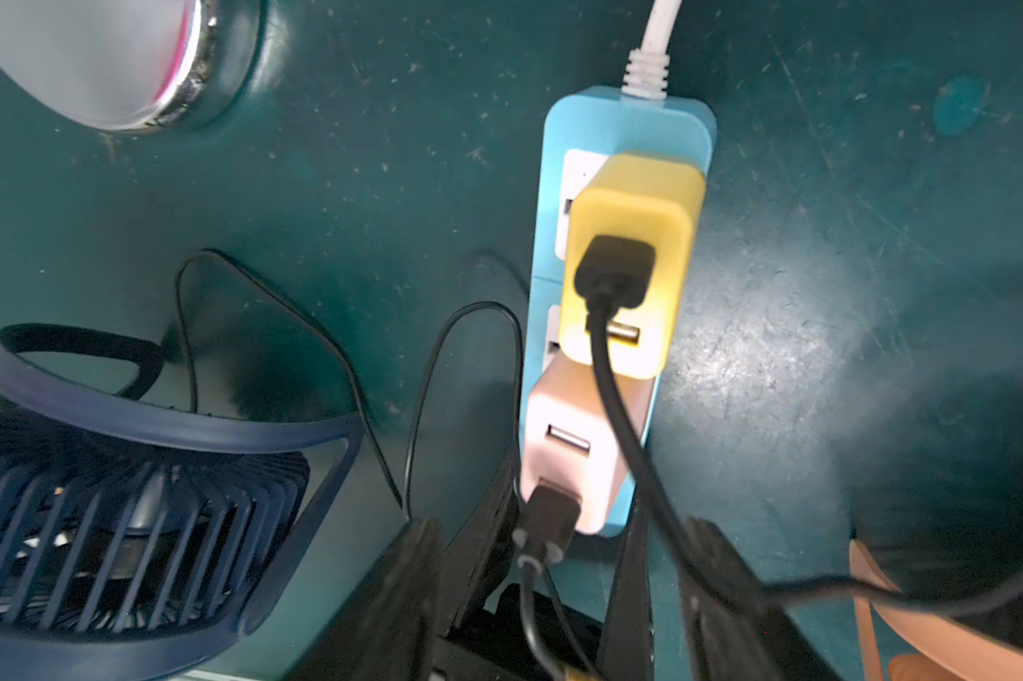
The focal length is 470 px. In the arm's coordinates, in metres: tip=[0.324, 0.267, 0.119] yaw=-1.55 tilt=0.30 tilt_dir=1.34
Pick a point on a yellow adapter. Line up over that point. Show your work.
Yellow adapter: at (638, 201)
Going straight down, the gripper lands at: (584, 424)
Offset right in the image: about 0.010 m
Offset up in the image: about 0.060 m
Image right, in the arm's axes = (cos(yaw), sin(yaw)) = (cos(-1.55), sin(-1.55)) = (0.021, -1.000)
Image up, in the arm's axes = (-sin(yaw), cos(yaw)) = (1.000, 0.021)
Move = offset right * image right + offset up * image up = 0.010 * (0.021, -1.000) + 0.060 * (1.000, 0.021) = (0.060, -0.009) m
Goal = tip + move = (0.324, 0.267) + (0.060, -0.009) = (0.384, 0.258) m
Length of the move = sqrt(0.060^2 + (-0.009)^2) = 0.061 m
Lined up before the move (within 0.02 m)? 0.061 >= 0.02, so no
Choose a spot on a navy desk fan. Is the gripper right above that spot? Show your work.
Navy desk fan: at (109, 543)
Going straight down, the gripper lands at: (584, 424)
Offset right in the image: about -0.172 m
Offset up in the image: about -0.066 m
Image right, in the arm's axes = (cos(yaw), sin(yaw)) = (cos(-1.55), sin(-1.55)) = (0.021, -1.000)
Image up, in the arm's axes = (-sin(yaw), cos(yaw)) = (1.000, 0.021)
Move = offset right * image right + offset up * image up = -0.172 * (0.021, -1.000) + (-0.066) * (1.000, 0.021) = (-0.070, 0.171) m
Goal = tip + move = (0.324, 0.267) + (-0.070, 0.171) = (0.254, 0.438) m
Length of the move = sqrt((-0.070)^2 + 0.171^2) = 0.185 m
Lined up (within 0.02 m)? 0.185 >= 0.02, so no
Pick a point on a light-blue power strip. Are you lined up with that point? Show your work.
Light-blue power strip: at (601, 123)
Going straight down, the gripper lands at: (584, 424)
Offset right in the image: about -0.006 m (as if seen from straight overhead; perspective puts the point's pixel right of the landing spot)
Offset up in the image: about 0.072 m
Image right, in the arm's axes = (cos(yaw), sin(yaw)) = (cos(-1.55), sin(-1.55)) = (0.021, -1.000)
Image up, in the arm's axes = (-sin(yaw), cos(yaw)) = (1.000, 0.021)
Move = offset right * image right + offset up * image up = -0.006 * (0.021, -1.000) + 0.072 * (1.000, 0.021) = (0.072, 0.008) m
Goal = tip + move = (0.324, 0.267) + (0.072, 0.008) = (0.396, 0.275) m
Length of the move = sqrt(0.072^2 + 0.008^2) = 0.072 m
Lined up (within 0.02 m)? 0.072 >= 0.02, so no
